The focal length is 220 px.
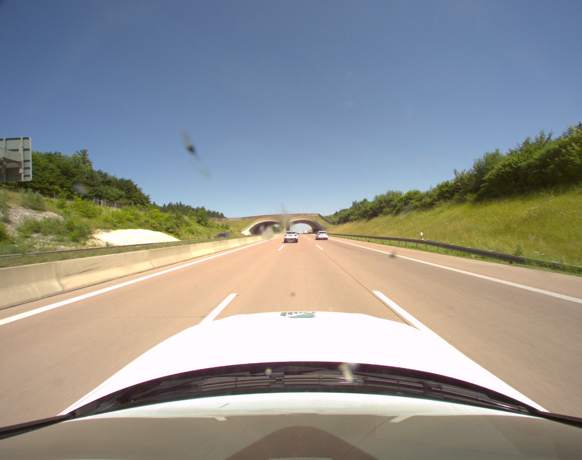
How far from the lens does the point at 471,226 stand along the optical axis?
17.9m

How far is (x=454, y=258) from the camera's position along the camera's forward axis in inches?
429

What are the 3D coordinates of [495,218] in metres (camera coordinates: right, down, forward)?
(15.68, -0.82, 17.03)

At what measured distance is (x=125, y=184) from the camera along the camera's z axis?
78567 millimetres

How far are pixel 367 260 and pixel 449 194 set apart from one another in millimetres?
27730

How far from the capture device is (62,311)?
170 inches

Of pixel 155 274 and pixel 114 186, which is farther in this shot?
pixel 114 186

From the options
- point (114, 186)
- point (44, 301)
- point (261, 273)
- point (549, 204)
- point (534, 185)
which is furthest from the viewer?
point (114, 186)

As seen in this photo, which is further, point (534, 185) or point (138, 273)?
point (534, 185)

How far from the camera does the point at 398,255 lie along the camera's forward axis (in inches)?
480

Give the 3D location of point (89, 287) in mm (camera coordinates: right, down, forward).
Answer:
(-5838, 1652, 6193)

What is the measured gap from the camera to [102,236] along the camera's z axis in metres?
36.4

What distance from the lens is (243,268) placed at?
28.7 ft

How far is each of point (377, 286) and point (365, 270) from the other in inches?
80.9

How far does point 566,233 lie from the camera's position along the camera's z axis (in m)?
10.9

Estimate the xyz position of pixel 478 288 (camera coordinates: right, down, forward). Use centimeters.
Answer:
(458, 147, 543)

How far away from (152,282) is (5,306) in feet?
8.85

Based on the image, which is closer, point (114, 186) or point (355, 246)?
point (355, 246)

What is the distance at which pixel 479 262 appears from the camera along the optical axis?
31.3ft

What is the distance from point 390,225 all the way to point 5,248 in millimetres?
46994

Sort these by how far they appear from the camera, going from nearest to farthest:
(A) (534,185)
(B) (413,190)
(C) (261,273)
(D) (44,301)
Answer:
(D) (44,301)
(C) (261,273)
(A) (534,185)
(B) (413,190)

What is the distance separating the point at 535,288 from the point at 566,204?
14.7 metres

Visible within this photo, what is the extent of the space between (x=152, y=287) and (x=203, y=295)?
6.55 feet
